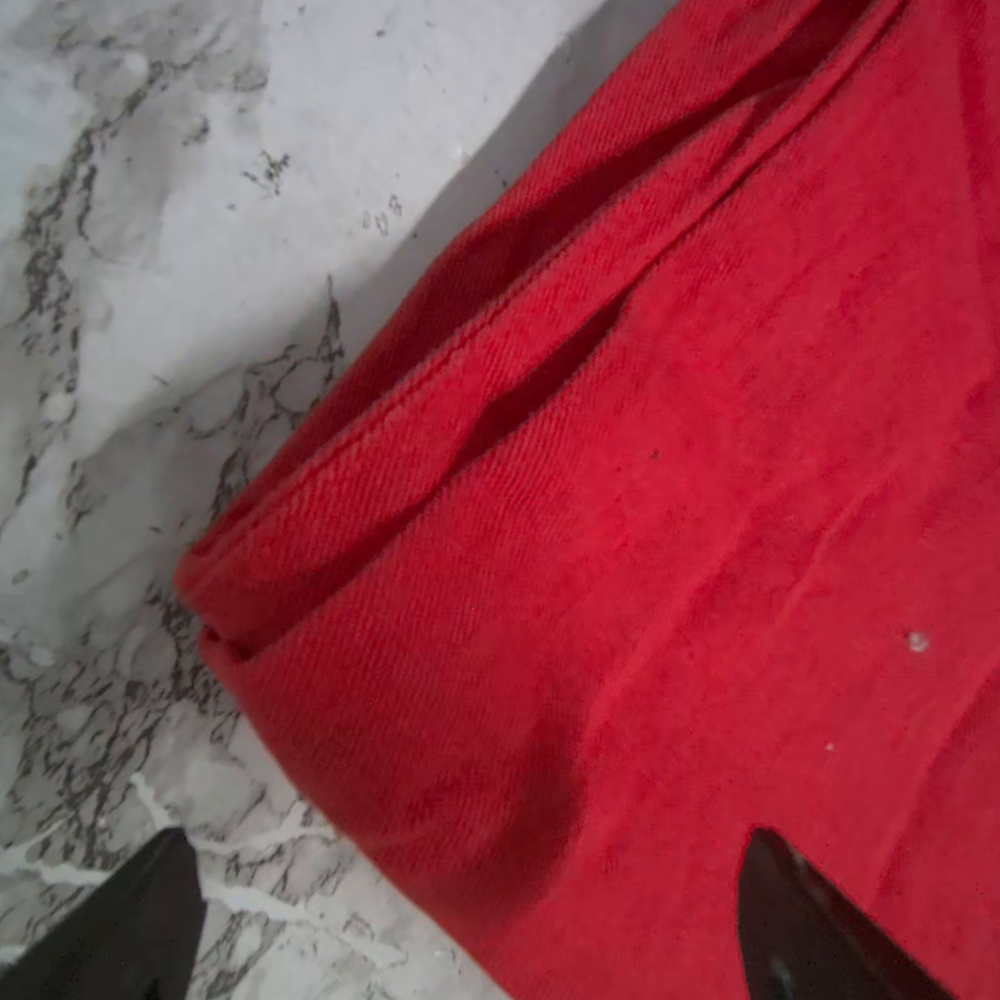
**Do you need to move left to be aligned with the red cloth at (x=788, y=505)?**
No.

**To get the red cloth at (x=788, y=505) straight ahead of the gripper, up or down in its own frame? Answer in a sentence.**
Shift up.

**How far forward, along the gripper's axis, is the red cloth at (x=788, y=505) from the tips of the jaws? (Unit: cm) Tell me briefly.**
Estimated 7.3 cm.

